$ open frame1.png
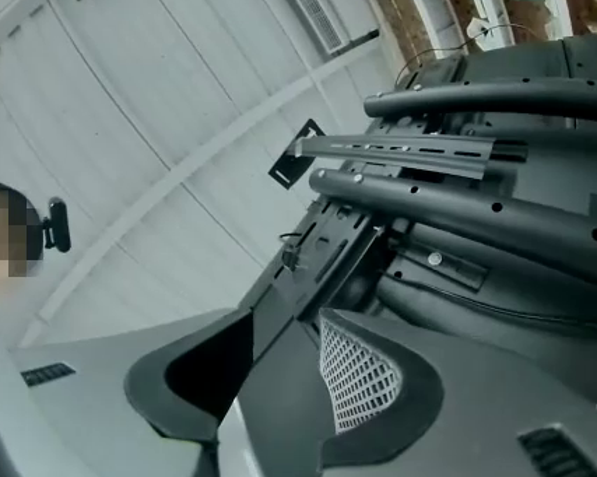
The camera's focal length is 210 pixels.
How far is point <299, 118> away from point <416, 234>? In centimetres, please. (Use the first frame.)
176.9cm.

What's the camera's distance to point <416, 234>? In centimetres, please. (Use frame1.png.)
29.4cm.

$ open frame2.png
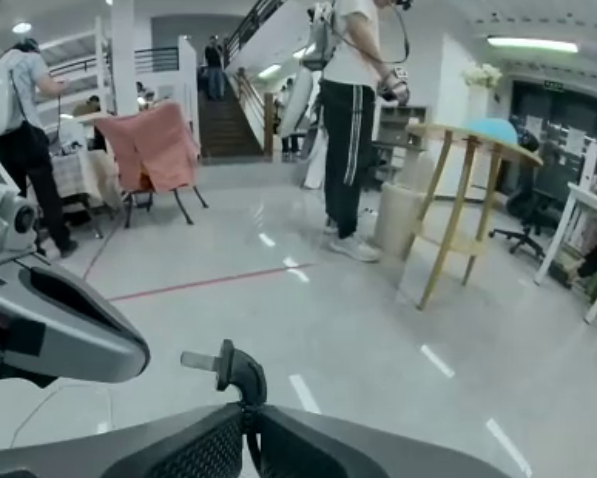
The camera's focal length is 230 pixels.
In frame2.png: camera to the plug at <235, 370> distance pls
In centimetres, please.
9.2cm.

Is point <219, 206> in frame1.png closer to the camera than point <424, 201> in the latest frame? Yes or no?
No.

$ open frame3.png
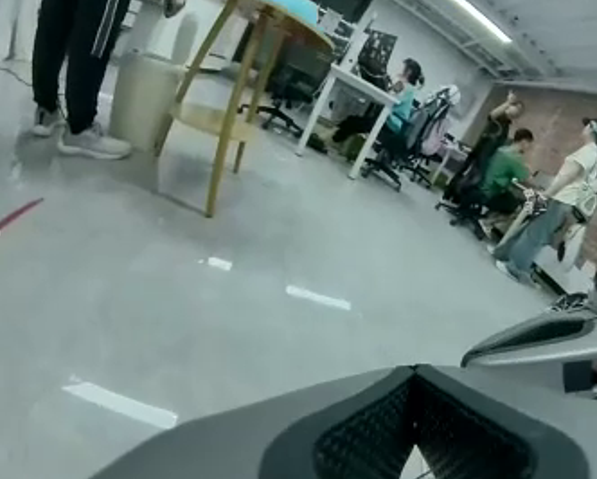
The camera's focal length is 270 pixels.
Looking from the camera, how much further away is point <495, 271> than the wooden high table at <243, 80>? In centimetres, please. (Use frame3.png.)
89.7cm.

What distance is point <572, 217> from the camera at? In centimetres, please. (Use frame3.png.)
143.9cm.

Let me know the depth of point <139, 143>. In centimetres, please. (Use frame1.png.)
119.3cm.

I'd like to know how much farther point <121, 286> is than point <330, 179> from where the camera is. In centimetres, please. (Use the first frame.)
112.6cm.

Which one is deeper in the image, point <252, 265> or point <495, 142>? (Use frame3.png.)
Point <495, 142>.

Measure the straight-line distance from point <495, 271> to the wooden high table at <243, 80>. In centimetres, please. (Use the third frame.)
213.9cm.

